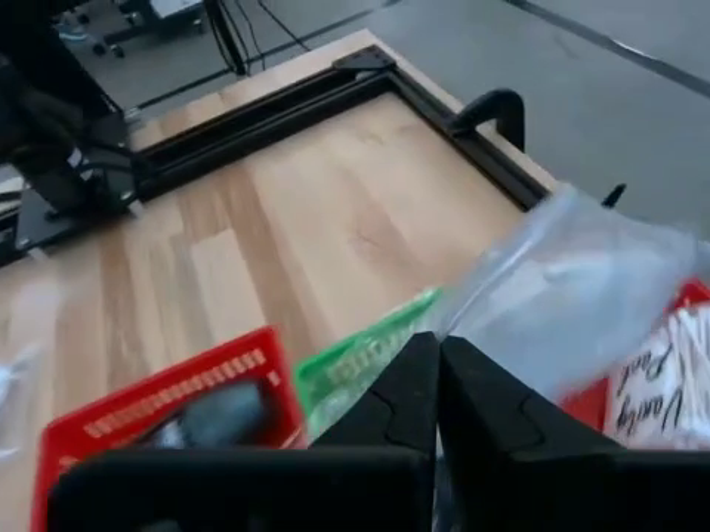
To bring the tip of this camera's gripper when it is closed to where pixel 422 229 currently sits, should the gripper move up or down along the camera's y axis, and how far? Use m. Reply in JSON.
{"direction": "up", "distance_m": 0.050}

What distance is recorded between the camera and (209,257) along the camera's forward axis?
45.3 centimetres

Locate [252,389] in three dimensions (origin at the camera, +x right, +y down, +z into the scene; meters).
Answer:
(-0.062, 0.075, 0.297)

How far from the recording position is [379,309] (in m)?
0.365

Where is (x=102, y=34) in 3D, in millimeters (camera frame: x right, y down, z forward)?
(-1514, -1396, 3004)

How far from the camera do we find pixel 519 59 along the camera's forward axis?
209.1cm

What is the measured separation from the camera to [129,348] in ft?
1.328

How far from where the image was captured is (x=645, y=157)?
4.982 feet

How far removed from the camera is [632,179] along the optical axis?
1.468m

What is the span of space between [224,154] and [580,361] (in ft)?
1.578

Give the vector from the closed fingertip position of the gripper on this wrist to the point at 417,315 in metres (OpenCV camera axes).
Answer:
(0.019, 0.011, 0.181)

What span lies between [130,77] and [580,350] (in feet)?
10.415

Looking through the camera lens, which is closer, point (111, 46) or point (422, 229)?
point (422, 229)

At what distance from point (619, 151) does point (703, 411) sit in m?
1.630

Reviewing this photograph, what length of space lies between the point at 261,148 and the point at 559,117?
156.3 cm

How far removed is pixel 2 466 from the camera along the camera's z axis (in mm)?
362

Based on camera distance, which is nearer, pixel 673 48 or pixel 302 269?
pixel 302 269

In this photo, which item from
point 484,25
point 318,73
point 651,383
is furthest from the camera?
point 484,25

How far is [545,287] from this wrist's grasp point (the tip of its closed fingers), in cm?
4.4

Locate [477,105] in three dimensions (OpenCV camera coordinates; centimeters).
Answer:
(11.4, -15.0, 44.1)

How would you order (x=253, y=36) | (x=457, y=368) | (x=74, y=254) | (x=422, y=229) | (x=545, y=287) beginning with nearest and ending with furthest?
(x=457, y=368) → (x=545, y=287) → (x=422, y=229) → (x=74, y=254) → (x=253, y=36)

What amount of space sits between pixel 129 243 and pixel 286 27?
2.867 metres

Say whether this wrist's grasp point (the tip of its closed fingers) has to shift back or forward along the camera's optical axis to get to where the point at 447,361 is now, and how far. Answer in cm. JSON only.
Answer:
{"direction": "back", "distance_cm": 2.1}

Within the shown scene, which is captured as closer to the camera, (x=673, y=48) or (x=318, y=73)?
(x=318, y=73)

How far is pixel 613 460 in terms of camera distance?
1.38 inches

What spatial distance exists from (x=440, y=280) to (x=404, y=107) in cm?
24.9

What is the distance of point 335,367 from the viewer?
0.922 feet
